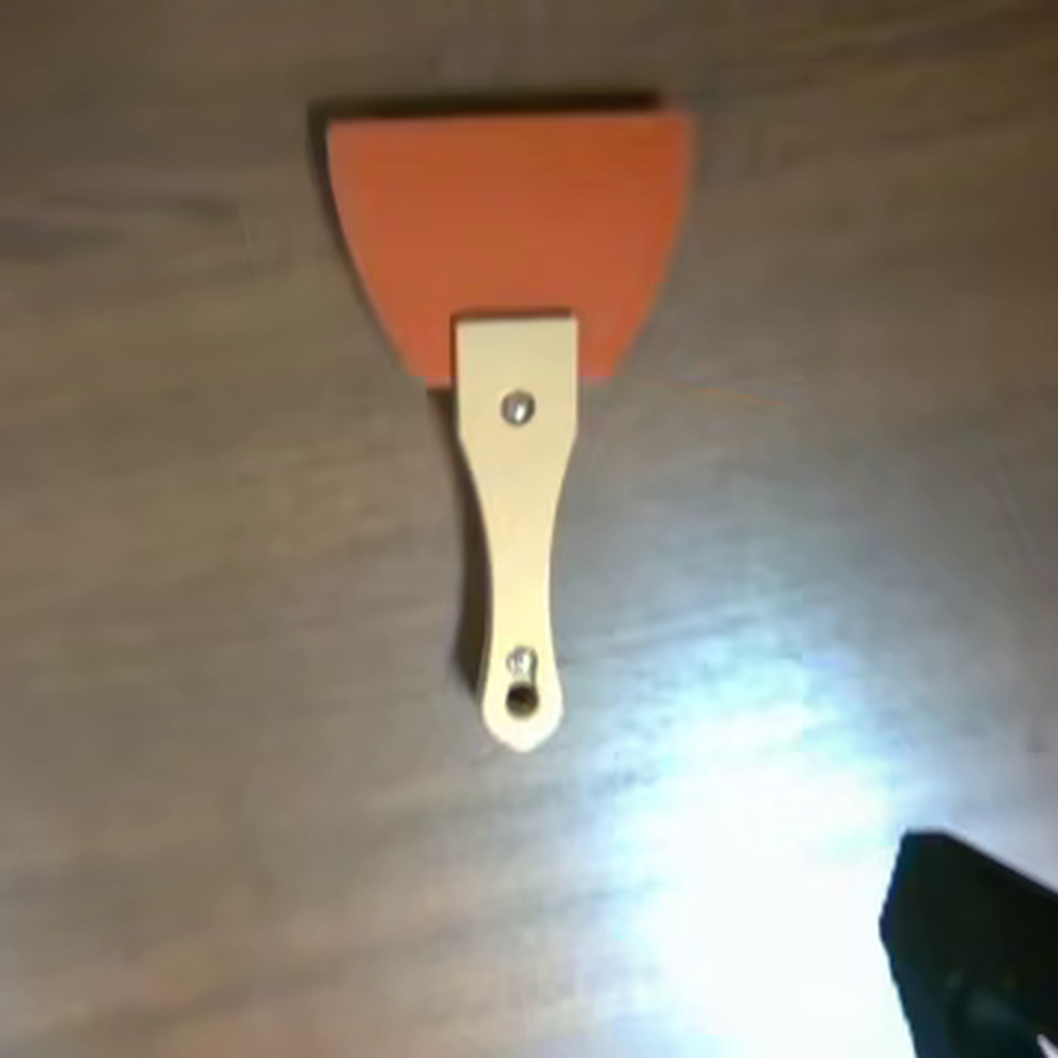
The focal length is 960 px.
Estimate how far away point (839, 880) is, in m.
0.326
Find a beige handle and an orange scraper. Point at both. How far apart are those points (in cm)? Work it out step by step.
Beige handle: pixel (515, 371), depth ≈ 26.7 cm
Orange scraper: pixel (506, 210), depth ≈ 26.0 cm
Offset in the image plane ≈ 4.3 cm
Depth offset = 26.7 − 26.0 = 0.7 cm
Distance = √(offset in the image plane² + depth offset²) = √(4.3² + 0.7²) = 4.4 cm
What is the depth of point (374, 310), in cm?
26.6
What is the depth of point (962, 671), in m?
0.311
